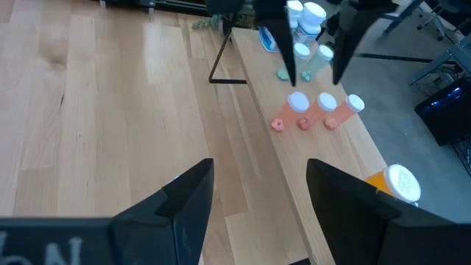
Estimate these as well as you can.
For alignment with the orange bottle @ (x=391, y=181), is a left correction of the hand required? No.
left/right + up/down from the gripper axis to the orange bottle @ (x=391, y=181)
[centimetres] 17.0 right, 9.5 down
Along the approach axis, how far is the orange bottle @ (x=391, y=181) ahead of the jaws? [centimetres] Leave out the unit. 13.6
